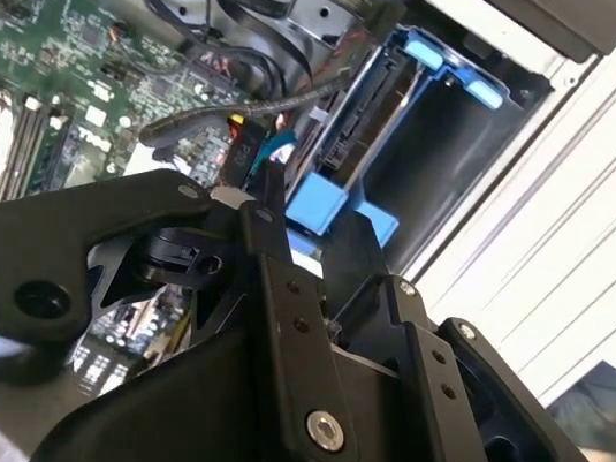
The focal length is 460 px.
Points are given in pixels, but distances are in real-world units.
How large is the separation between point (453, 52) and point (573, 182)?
0.235 meters

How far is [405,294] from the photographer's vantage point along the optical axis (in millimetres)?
117

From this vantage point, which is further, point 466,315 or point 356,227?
point 466,315

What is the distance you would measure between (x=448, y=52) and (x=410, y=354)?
144mm

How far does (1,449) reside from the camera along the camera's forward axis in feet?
0.190

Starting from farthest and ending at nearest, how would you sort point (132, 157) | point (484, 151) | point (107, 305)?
point (132, 157) > point (484, 151) > point (107, 305)

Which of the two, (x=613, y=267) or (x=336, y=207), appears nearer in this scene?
(x=336, y=207)

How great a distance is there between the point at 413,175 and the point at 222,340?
22.5cm

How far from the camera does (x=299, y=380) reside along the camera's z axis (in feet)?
0.236

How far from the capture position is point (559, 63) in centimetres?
17.6

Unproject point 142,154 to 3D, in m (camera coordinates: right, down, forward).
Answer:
(-0.129, -0.059, 0.350)

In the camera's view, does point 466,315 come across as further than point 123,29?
Yes

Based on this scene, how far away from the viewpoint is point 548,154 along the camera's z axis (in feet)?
1.173

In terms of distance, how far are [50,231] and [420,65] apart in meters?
0.172

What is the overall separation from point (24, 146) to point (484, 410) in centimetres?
36.5

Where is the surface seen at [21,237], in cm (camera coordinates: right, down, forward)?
(-4.7, 0.1, 7.3)

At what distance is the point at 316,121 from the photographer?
0.257m

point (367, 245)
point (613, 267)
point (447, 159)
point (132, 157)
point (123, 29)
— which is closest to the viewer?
point (367, 245)

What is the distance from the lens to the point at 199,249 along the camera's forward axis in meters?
0.108

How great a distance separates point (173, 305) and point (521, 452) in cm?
35.8

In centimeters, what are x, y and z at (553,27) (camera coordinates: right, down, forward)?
(9.1, -7.6, 16.9)

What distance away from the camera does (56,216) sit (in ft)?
0.266

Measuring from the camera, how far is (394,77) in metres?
0.202
